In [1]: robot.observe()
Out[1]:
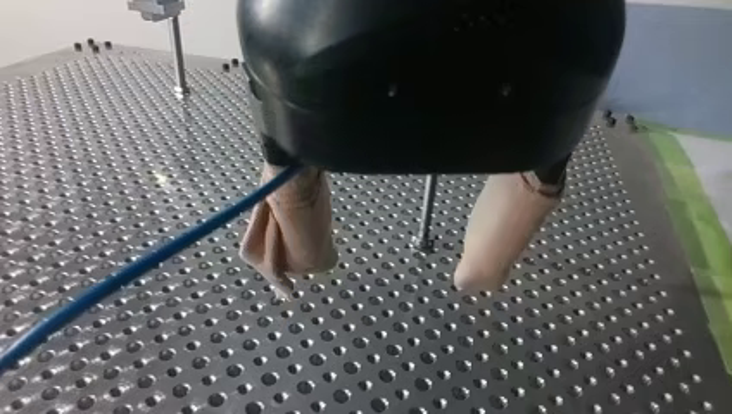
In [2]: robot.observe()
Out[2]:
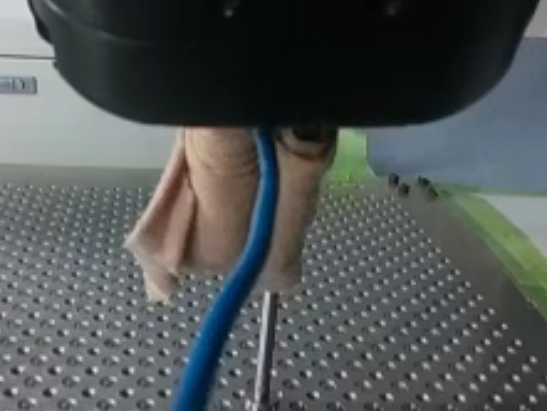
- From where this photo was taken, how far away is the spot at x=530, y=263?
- 24.0 inches
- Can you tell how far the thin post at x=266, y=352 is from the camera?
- 14.9 inches
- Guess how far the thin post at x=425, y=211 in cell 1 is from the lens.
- 15.2 inches
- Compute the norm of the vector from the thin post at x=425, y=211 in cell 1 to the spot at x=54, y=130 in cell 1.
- 15.8 inches
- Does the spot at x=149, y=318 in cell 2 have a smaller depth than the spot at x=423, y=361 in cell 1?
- nope
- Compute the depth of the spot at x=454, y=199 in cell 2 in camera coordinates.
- 29.2 inches
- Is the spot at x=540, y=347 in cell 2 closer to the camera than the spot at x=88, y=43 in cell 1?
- yep
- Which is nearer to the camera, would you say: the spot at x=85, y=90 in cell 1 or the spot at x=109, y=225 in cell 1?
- the spot at x=109, y=225 in cell 1
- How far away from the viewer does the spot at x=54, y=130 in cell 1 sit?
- 21.0 inches
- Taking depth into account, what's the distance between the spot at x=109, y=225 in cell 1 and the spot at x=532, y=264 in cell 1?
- 12.5 inches
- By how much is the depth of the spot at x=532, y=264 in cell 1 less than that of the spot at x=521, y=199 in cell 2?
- 15.3 inches
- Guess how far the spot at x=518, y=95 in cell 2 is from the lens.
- 41.8 inches
